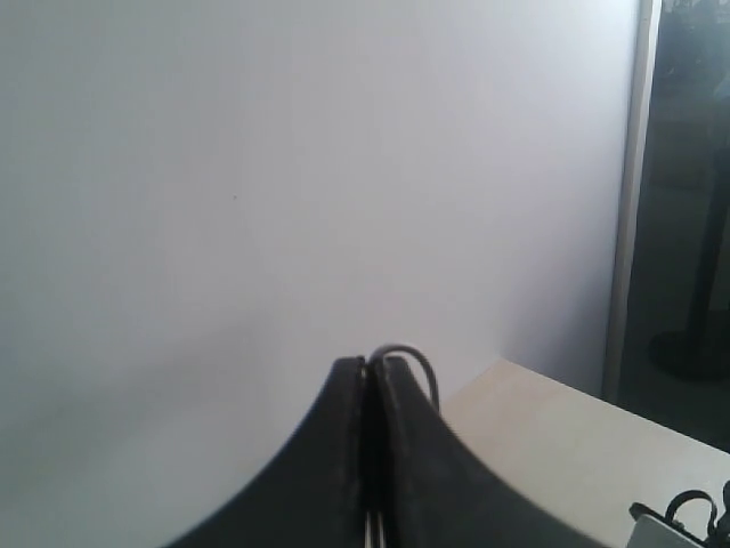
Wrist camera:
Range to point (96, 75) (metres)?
Around 0.529 metres.
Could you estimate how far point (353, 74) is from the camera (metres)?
About 0.742 metres.
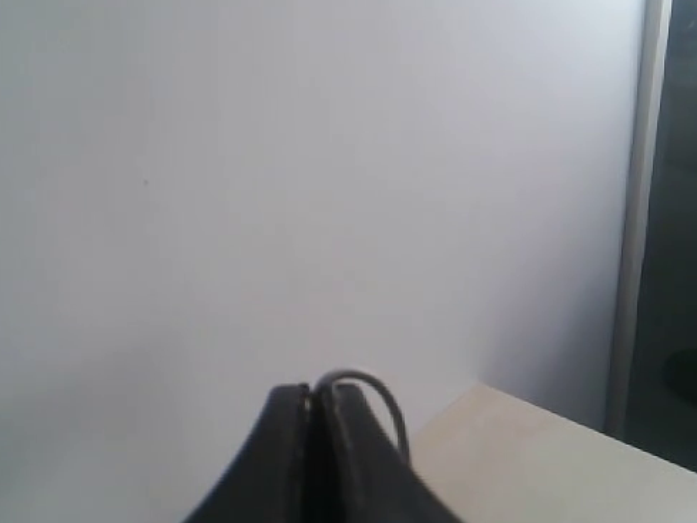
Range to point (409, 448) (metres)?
Around 1.111 metres.
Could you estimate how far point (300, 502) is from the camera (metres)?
About 0.086 metres.
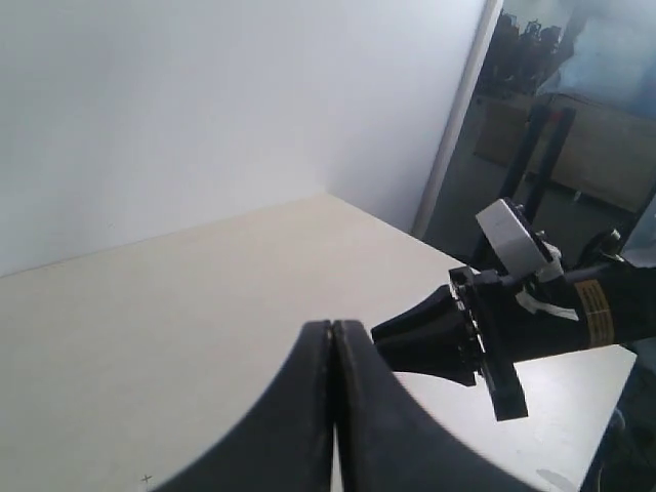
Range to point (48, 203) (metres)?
Around 0.696 metres.
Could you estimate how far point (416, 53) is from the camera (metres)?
About 1.234 metres.
